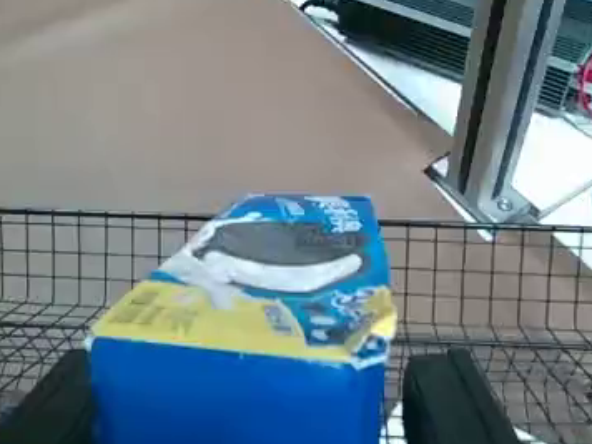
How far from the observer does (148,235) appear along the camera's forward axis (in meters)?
0.51

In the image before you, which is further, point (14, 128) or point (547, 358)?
point (14, 128)

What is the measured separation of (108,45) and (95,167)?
0.18 meters

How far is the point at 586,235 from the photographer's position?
49.5 centimetres

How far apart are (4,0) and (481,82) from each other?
0.59m

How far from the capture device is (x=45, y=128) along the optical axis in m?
0.59

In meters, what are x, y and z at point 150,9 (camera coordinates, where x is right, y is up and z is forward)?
(-0.165, 0.242, 0.716)

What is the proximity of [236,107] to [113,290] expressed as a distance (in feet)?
0.71

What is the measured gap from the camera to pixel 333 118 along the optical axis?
23.14 inches

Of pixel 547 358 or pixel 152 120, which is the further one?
pixel 152 120

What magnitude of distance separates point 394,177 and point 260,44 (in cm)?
22.9

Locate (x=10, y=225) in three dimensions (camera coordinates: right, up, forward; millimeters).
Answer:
(-230, -2, 523)

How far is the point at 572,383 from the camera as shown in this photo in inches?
16.11

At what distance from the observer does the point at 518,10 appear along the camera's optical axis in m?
0.37

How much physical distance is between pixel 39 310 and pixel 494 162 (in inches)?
13.74

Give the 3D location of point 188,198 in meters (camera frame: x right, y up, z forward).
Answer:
(-0.088, 0.020, 0.534)

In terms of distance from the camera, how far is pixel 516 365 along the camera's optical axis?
0.42 meters

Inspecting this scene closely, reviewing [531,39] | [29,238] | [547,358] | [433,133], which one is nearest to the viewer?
[531,39]

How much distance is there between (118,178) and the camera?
21.68 inches

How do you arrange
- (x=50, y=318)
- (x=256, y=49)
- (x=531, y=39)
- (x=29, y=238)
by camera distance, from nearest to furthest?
(x=531, y=39)
(x=50, y=318)
(x=29, y=238)
(x=256, y=49)

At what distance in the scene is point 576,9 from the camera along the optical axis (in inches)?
23.57
